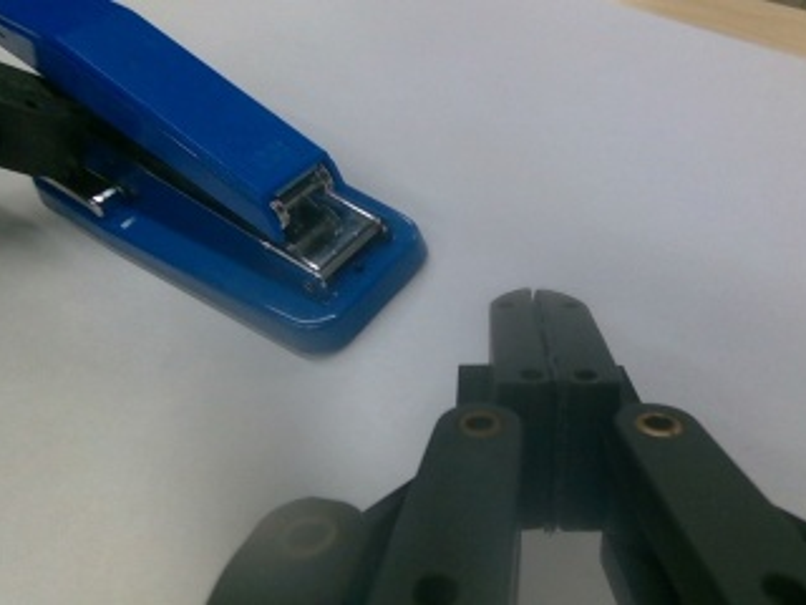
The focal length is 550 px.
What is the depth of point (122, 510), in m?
0.119
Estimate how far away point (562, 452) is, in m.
0.076
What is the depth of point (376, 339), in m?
0.146
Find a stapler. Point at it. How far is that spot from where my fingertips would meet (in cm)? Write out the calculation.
Where the fingertips would meet: at (528, 343), depth ≈ 11.2 cm
Stapler: at (107, 112), depth ≈ 14.4 cm
Ahead = object depth - fingertip depth = 14.4 - 11.2 = 3.2 cm
Right of the fingertips ≈ -10.9 cm
Down from the fingertips ≈ -5.9 cm
Total distance = √(ahead² + right² + down²) = √(3.2² + (-10.9)² + (-5.9)²) = 12.8 cm
